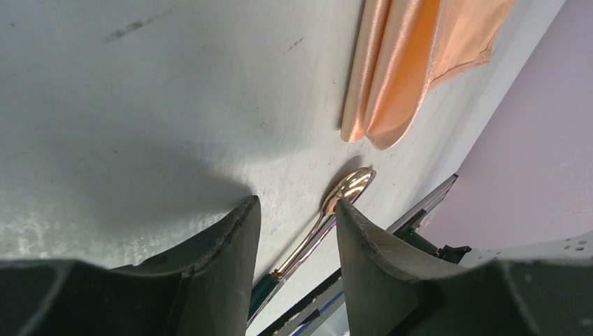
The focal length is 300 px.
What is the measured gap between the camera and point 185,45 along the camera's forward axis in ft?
0.276

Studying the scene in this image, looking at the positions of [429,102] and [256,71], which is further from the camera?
[429,102]

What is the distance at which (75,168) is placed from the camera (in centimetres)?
8.0

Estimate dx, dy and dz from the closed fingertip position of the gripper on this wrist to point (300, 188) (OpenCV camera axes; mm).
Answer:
(3, -6, 32)

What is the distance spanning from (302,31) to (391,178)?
0.783 feet

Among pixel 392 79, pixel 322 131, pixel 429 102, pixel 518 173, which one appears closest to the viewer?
pixel 392 79

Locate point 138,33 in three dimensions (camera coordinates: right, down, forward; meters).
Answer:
(-0.040, -0.034, 0.074)

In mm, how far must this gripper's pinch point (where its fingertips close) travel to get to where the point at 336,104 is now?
57

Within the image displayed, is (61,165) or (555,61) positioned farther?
(555,61)

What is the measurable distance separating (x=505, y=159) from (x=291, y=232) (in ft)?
2.223

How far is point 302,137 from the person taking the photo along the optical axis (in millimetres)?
153

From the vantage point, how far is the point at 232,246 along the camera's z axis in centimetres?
9.1

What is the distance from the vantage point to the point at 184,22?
81 millimetres

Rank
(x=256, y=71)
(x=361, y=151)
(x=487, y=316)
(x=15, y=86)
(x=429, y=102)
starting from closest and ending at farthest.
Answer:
(x=487, y=316) → (x=15, y=86) → (x=256, y=71) → (x=361, y=151) → (x=429, y=102)

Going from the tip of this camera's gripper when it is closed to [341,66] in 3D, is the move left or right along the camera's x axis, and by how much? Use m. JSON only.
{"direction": "right", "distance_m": 0.022}

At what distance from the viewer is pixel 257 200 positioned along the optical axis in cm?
14.1

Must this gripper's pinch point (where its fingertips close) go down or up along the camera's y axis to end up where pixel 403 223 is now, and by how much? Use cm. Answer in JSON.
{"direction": "down", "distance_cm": 7.9}

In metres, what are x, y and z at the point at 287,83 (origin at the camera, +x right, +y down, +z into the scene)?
(-0.004, -0.035, 0.122)

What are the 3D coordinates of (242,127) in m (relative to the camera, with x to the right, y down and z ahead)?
(-0.022, -0.017, 0.118)

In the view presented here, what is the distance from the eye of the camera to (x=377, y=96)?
5.84 inches

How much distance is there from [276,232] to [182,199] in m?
0.085

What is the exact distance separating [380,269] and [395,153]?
23.4 centimetres

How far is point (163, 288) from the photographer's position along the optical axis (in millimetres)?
46

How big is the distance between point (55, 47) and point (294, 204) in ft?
0.462

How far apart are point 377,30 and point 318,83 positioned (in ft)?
0.116

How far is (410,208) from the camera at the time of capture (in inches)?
20.19

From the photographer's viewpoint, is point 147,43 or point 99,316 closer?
point 99,316
